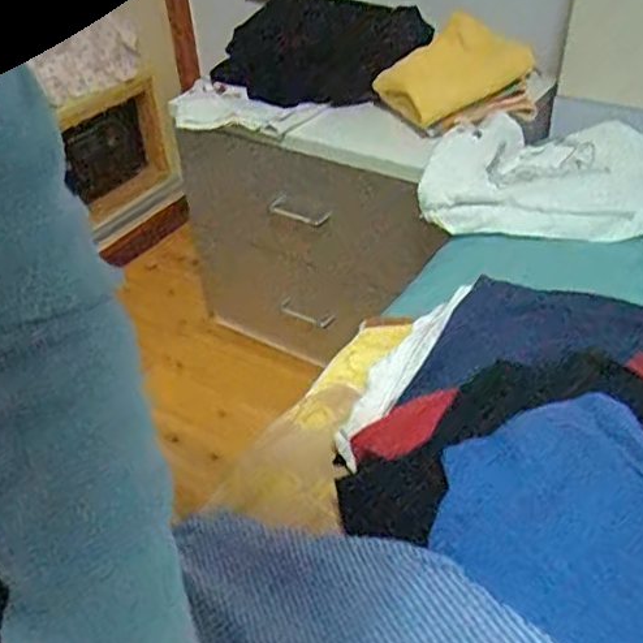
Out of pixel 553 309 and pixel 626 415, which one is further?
pixel 553 309

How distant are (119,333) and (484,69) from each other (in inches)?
36.69

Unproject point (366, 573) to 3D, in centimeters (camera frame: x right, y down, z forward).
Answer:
(3.0, 16.8, 50.0)

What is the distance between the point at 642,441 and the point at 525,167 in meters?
0.611

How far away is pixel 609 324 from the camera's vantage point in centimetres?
66.5

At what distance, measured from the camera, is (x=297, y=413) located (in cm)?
71.3

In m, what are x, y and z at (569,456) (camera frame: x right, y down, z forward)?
(0.161, 0.088, 0.485)

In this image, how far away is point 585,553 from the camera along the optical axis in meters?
0.453

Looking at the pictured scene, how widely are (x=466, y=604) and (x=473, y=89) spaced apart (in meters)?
0.857

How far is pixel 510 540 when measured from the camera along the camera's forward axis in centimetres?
46.8

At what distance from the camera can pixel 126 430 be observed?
1.055 ft

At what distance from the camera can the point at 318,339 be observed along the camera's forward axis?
1.309 metres

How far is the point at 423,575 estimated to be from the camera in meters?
0.471

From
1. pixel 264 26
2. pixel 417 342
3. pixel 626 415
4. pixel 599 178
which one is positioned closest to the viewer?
pixel 626 415

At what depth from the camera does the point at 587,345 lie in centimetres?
66.7

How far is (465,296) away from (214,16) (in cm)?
108.3

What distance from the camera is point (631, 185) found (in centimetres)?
95.8

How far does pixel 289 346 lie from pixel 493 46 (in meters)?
0.616

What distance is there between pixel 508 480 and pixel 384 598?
0.361 ft

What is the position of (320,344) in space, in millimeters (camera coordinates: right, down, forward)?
(-1, 40, 1305)

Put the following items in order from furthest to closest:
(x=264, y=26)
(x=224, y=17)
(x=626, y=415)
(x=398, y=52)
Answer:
(x=224, y=17) > (x=264, y=26) > (x=398, y=52) > (x=626, y=415)

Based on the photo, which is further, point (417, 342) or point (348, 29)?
point (348, 29)

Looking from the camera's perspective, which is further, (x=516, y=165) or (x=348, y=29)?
(x=348, y=29)
